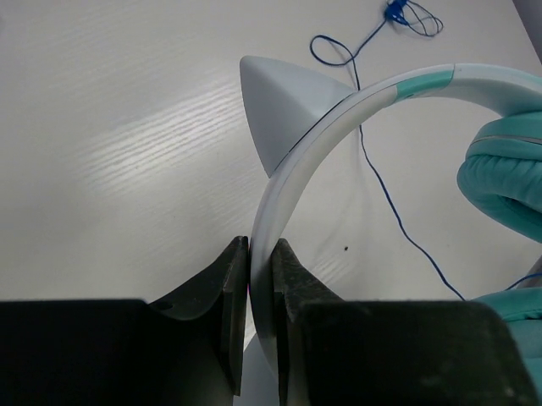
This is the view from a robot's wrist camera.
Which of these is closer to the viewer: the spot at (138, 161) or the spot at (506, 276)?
In the depth comparison of the spot at (138, 161) and the spot at (506, 276), the closer one is the spot at (138, 161).
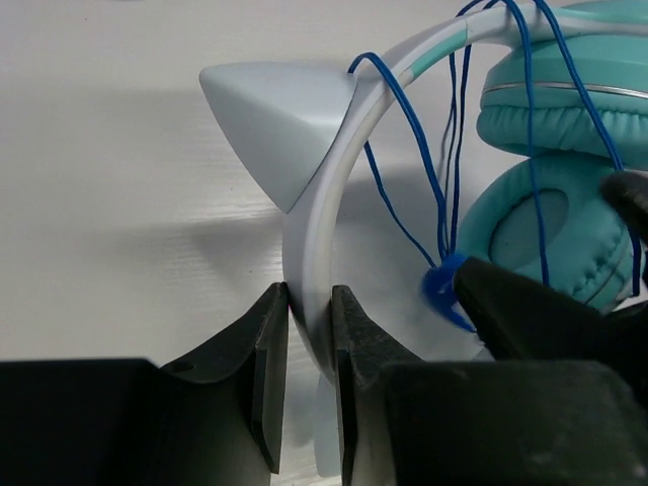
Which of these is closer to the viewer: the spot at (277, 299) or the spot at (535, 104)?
In the depth comparison of the spot at (277, 299) and the spot at (535, 104), the closer one is the spot at (277, 299).
